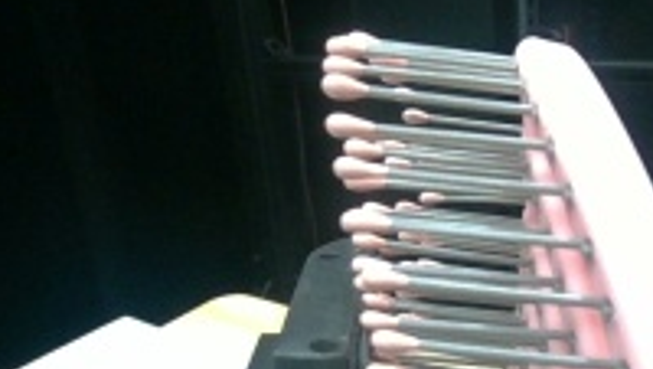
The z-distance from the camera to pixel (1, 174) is 4 ft.
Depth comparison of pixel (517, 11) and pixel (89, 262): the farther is pixel (517, 11).
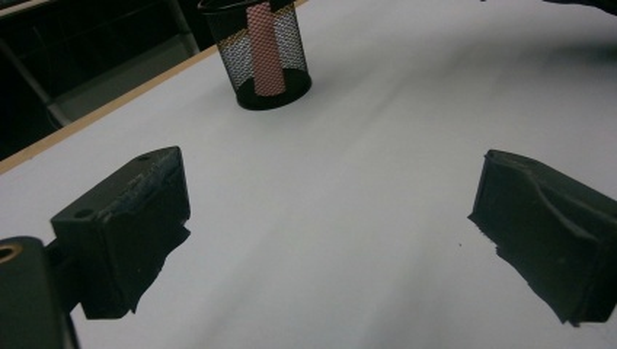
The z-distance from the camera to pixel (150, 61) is 6 ft.
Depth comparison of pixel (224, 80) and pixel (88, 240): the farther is pixel (224, 80).
